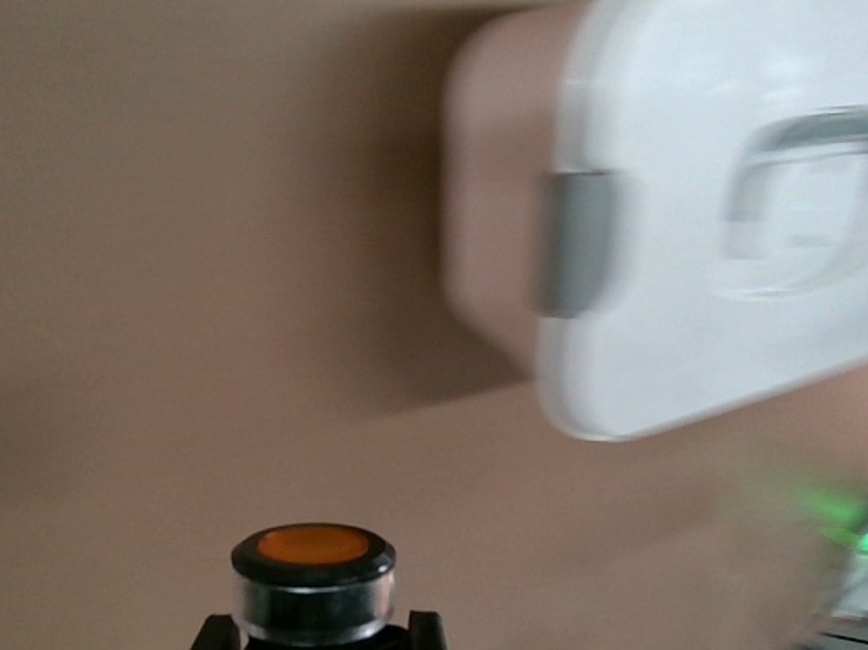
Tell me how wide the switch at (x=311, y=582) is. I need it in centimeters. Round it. 3 cm
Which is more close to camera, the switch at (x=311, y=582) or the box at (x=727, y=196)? the switch
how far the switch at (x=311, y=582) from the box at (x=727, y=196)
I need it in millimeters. 318 mm
